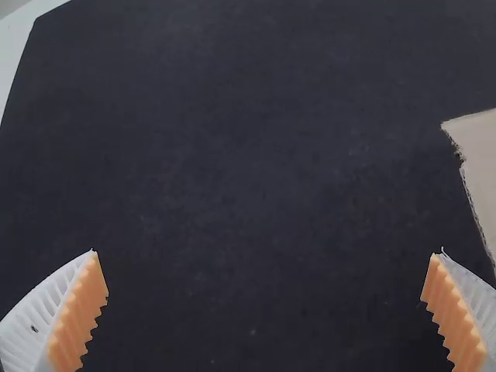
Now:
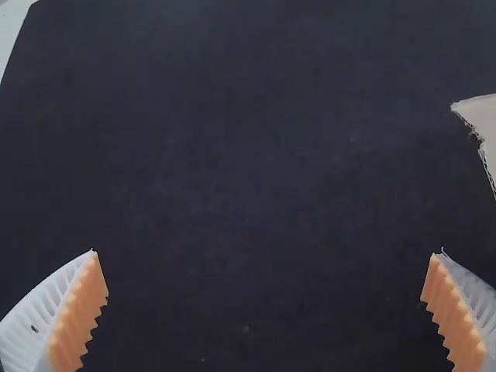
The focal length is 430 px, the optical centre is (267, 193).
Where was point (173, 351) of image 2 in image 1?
[182, 354]
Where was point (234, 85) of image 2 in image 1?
[238, 102]
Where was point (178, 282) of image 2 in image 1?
[187, 289]
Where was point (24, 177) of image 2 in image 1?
[33, 188]
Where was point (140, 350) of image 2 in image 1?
[150, 354]
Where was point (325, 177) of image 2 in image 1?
[326, 189]
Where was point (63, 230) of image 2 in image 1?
[73, 240]
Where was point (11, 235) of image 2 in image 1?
[21, 244]
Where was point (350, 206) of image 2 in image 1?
[350, 216]
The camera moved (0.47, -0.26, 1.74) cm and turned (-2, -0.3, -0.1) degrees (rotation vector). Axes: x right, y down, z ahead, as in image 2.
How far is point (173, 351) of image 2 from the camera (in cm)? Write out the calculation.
Same point in image 1: (182, 354)
Lens distortion: too large to triangulate
Depth ≈ 26.9 cm
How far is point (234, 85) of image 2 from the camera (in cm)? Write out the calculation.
Same point in image 1: (238, 102)
Lens distortion: small
Corrected for the turn = (238, 102) rotated by (2, 0.3, 0.1) degrees = (240, 86)
Parallax in x = 240 - 234 = 6 px, too small to triangulate
Depth ≈ 38.2 cm
